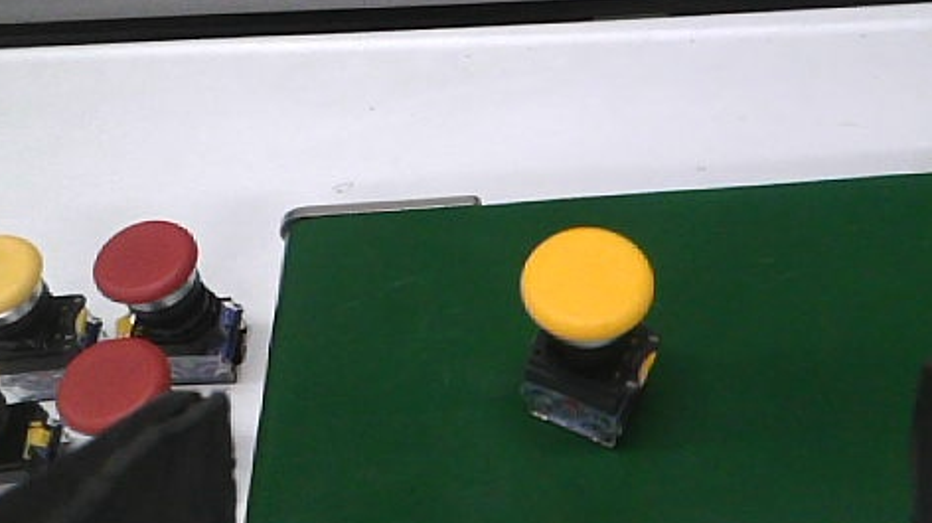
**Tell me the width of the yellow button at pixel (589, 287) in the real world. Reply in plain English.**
The yellow button at pixel (589, 287) is roughly 1.5 inches across.

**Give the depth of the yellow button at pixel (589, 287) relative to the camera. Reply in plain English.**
Seen from the camera, the yellow button at pixel (589, 287) lies at a depth of 11.0 inches.

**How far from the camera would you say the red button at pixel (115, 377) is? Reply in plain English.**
The distance between the lens and the red button at pixel (115, 377) is 13.2 inches.

